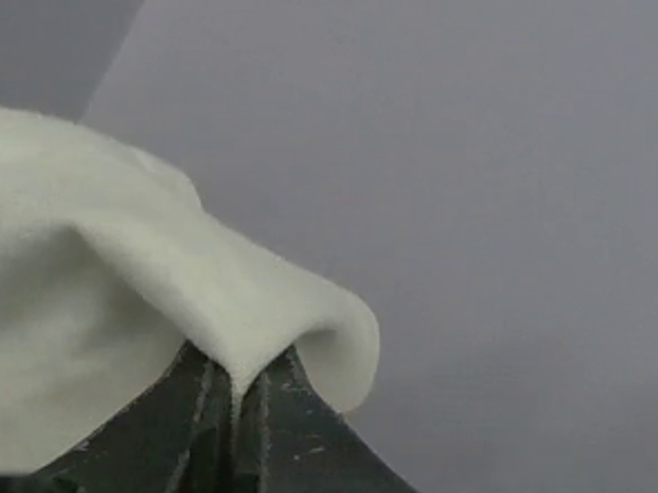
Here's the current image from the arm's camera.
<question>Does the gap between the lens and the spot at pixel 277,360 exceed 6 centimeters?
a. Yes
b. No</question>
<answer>a.</answer>
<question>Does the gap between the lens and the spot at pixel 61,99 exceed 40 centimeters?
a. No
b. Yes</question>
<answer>b.</answer>
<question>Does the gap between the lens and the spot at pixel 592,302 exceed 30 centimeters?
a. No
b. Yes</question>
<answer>b.</answer>
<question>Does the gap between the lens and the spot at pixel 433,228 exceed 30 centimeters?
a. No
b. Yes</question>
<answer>b.</answer>
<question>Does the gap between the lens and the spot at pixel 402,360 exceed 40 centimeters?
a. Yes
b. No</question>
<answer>a.</answer>
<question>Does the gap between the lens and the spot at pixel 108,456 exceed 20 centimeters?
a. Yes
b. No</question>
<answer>b.</answer>
